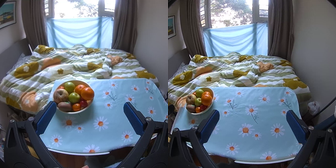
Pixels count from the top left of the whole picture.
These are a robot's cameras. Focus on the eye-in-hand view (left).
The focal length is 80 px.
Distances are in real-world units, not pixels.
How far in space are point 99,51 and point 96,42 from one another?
46.1cm

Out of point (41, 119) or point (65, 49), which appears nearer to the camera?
point (41, 119)

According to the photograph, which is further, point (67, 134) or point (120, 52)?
point (120, 52)

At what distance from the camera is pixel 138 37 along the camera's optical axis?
38.64 inches

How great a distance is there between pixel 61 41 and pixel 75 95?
147.2 cm

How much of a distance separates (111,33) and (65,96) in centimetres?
156.0

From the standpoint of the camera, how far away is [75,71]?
0.837 meters

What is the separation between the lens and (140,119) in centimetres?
6.4

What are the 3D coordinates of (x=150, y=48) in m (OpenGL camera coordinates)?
(0.943, 0.499, -0.741)

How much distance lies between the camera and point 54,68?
81.4cm

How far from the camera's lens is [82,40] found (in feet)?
4.650

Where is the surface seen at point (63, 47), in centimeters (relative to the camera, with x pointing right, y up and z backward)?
(-43.8, 75.6, -150.6)

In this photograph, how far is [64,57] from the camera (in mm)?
952

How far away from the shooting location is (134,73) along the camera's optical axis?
710mm

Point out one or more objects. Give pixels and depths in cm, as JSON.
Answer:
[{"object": "brownish apple", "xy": [60, 96], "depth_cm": 33.6}, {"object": "white bowl", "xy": [85, 108], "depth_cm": 31.9}, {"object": "small table", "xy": [116, 122], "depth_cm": 29.5}, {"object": "kiwi", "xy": [65, 106], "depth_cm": 31.0}]

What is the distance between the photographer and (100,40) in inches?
55.83

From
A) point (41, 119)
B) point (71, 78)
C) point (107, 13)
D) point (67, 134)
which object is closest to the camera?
point (41, 119)

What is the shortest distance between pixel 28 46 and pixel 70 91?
1547 millimetres
